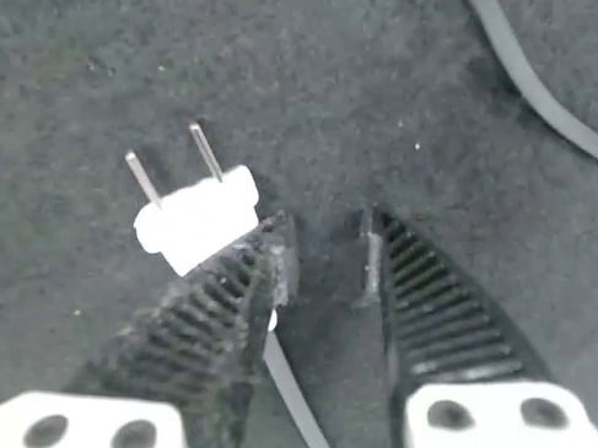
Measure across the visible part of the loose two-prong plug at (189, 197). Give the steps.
True span ≈ 2.6 cm
Edges: (133, 223), (250, 171)
Span in pixels = √((250 - 133)² + (223 - 171)²) = 128 px
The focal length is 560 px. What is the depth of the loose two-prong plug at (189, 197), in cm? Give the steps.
Distance from the camera = focal length × true span / span in pixels = 560 × 2.6 / 128 = 11.4 cm
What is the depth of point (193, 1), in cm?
9.8
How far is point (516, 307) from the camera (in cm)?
14.6
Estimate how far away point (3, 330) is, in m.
0.116
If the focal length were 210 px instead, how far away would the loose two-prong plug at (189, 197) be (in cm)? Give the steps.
Distance from the camera = focal length × true span / span in pixels = 210 × 2.6 / 128 = 4.3 cm
